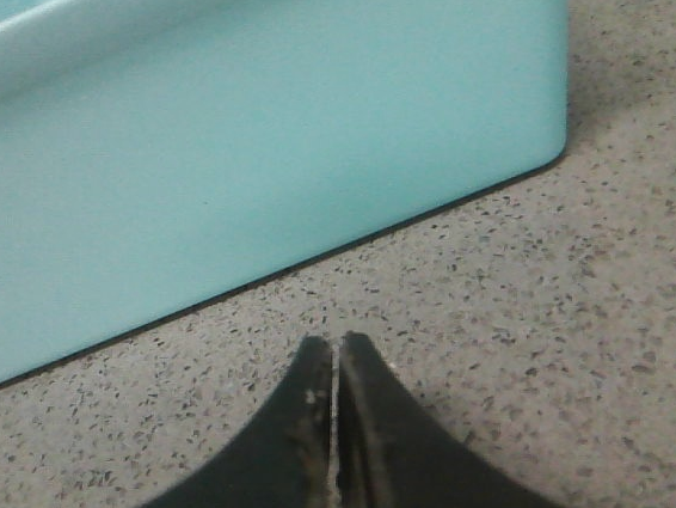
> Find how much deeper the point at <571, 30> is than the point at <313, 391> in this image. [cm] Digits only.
17.0
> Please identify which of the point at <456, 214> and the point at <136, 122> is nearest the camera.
point at <136, 122>
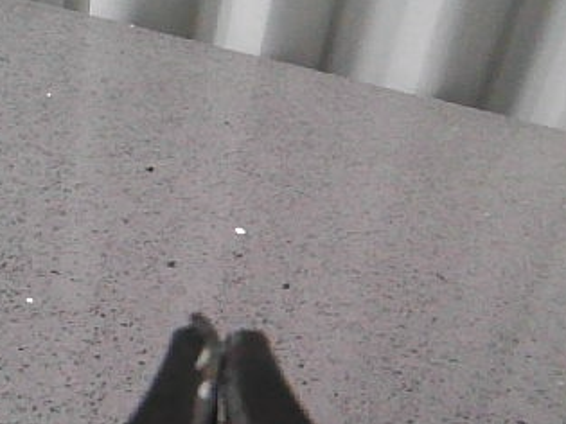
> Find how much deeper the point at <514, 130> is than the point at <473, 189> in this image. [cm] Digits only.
9.0
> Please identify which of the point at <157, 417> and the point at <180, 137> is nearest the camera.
point at <157, 417>
